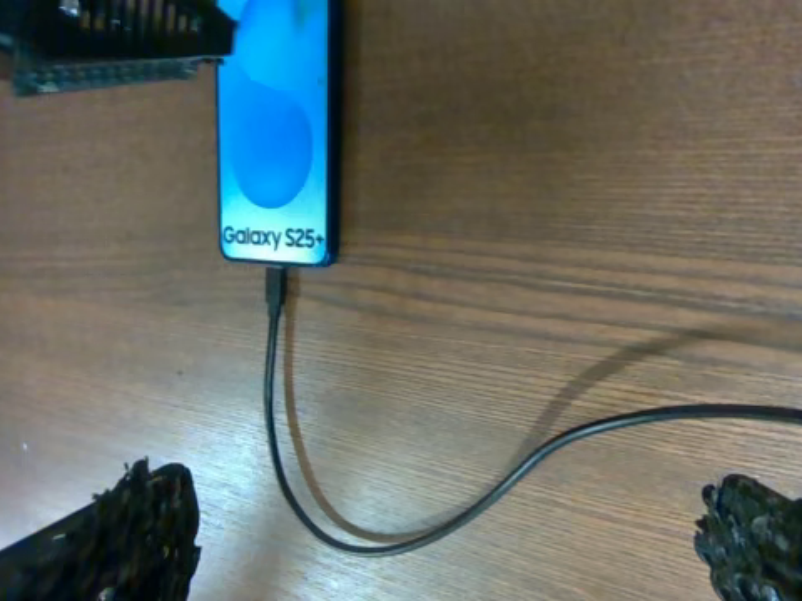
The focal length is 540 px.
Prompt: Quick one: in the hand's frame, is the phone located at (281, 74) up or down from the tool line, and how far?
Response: It's 2.4 in up.

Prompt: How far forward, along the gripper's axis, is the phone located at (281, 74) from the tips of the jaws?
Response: 7.9 in from the fingertips.

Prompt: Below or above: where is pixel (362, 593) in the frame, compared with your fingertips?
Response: Pixel (362, 593) appears below the fingertips in the frame.

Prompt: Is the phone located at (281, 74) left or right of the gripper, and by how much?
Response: My estimate is 3.3 in to the left.

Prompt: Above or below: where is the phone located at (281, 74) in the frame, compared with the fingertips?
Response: The phone located at (281, 74) appears above the fingertips in the frame.

